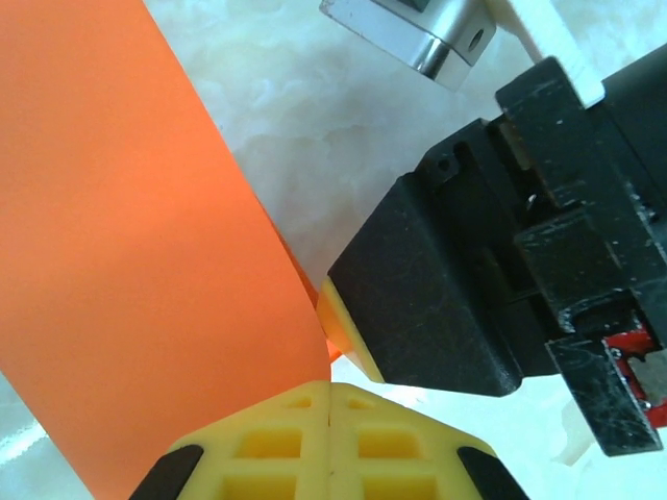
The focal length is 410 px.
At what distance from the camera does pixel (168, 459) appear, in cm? Roughly 5.9 cm from the viewpoint.
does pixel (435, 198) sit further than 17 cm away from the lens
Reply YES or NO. NO
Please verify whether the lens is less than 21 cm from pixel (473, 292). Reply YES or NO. YES
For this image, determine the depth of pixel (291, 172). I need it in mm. I'd say 158 mm.
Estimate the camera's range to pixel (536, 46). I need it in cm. Estimated at 8.2 cm.
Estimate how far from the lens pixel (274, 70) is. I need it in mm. It's 161 mm away.
